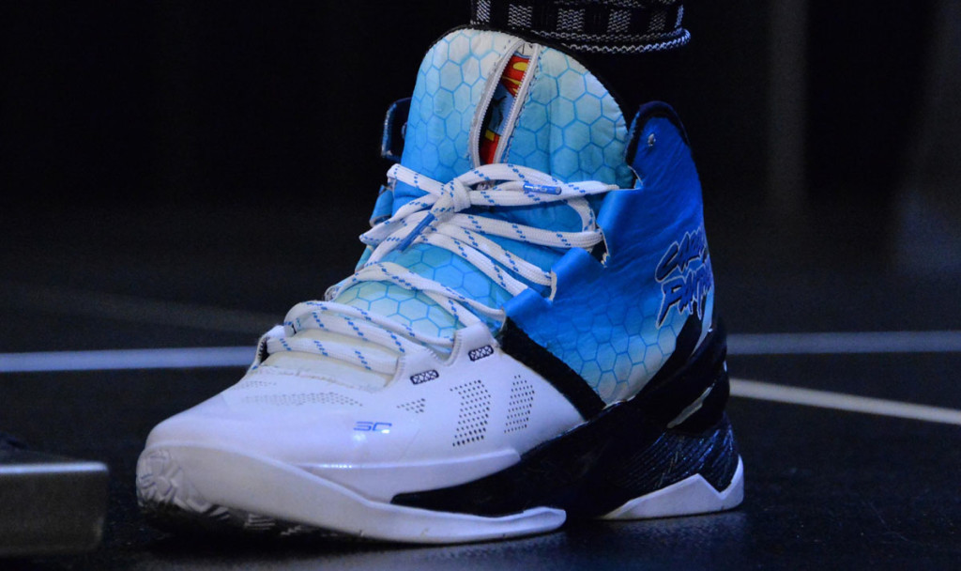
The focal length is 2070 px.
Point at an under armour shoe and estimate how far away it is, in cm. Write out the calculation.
Position in the image: (482, 331)
Edge pixels: (165, 524), (689, 163)
Span in the image = sqrt((689 - 165)^2 + (524 - 163)^2) = 636 px
Real span: about 27.0 cm
Depth = focal length * real span / span in the image = 2070 * 27.0 / 636 = 87.9 cm
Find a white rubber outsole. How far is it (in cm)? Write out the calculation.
Position in the image: (353, 512)
Edge pixels: (136, 483), (732, 506)
Span in the image = sqrt((732 - 136)^2 + (506 - 483)^2) = 596 px
Real span: about 22.7 cm
Depth = focal length * real span / span in the image = 2070 * 22.7 / 596 = 78.8 cm
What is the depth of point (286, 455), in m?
0.79
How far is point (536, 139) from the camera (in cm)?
90.1
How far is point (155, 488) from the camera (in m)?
0.79
